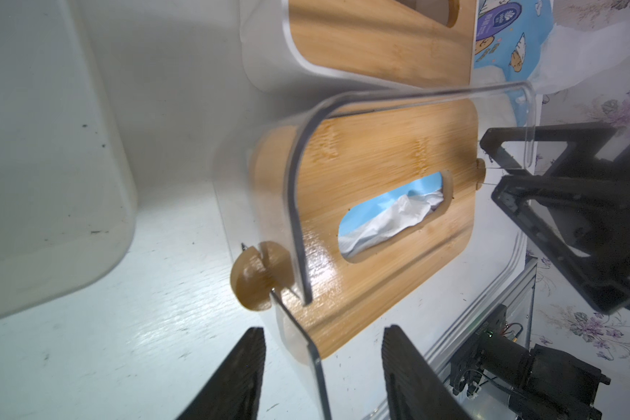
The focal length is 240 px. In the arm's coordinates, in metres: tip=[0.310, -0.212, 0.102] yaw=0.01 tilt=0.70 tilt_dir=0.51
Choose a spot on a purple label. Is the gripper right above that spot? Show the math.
Purple label: at (503, 15)
Where the gripper would land: (246, 259)
Offset right in the picture ≈ 0.268 m
Offset up in the picture ≈ 0.204 m
Picture right, in the arm's axes = (cos(yaw), sin(yaw)) = (cos(0.01), sin(0.01)) = (1.000, 0.010)
Picture up, in the arm's axes = (-sin(yaw), cos(yaw)) = (-0.010, 1.000)
Move = offset right * picture right + offset up * picture up = 0.268 * (1.000, 0.010) + 0.204 * (-0.010, 1.000) = (0.266, 0.207) m
New position = tip + move = (0.310, -0.212) + (0.266, 0.207) = (0.576, -0.005) m
Length of the move = sqrt(0.266^2 + 0.207^2) = 0.337 m
Lined up (within 0.02 m)? 0.337 >= 0.02, so no
